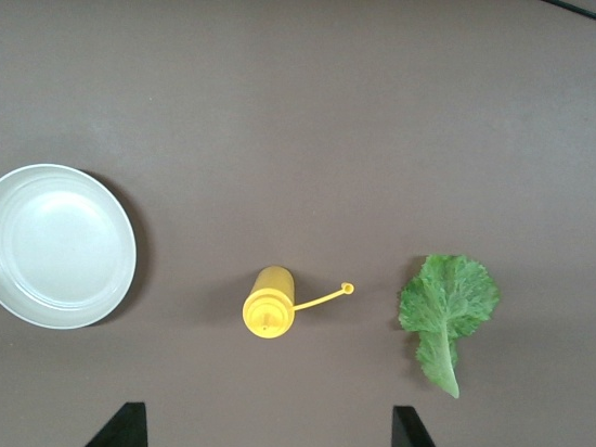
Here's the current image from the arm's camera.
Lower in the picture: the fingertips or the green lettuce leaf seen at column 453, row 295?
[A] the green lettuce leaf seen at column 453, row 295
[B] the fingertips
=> B
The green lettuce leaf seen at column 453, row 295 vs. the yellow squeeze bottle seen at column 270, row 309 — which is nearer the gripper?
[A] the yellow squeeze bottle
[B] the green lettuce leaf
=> A
